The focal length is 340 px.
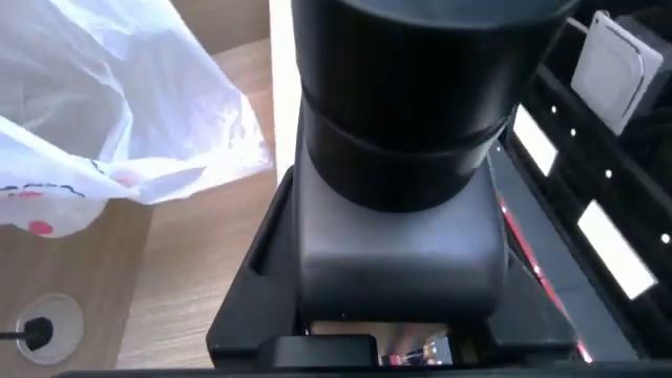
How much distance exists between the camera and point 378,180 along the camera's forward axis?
0.203 feet

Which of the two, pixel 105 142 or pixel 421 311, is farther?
pixel 105 142

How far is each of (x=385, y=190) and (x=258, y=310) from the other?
0.04m

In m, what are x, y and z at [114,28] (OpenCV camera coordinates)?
(-0.228, -0.166, 0.352)

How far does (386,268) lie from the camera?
0.218 ft

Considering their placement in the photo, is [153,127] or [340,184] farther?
[153,127]

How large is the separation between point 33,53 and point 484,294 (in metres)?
0.45

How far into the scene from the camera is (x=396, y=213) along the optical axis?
70 mm

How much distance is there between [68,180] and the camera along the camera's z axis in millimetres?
257

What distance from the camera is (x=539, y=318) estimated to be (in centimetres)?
7.1

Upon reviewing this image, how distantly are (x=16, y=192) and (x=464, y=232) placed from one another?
31.7cm

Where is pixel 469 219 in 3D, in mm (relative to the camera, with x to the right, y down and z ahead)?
(27, 6, 69)

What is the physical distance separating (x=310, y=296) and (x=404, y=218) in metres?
0.02

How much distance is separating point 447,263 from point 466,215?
0.034ft

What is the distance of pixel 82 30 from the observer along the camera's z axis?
1.150 ft

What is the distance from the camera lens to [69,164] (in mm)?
247

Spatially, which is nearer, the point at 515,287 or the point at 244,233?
the point at 515,287

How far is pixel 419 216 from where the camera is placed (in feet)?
0.23

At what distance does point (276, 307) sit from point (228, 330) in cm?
1.1

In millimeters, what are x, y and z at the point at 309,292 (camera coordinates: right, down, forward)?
(-5, 20, 66)

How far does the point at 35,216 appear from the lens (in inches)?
11.00
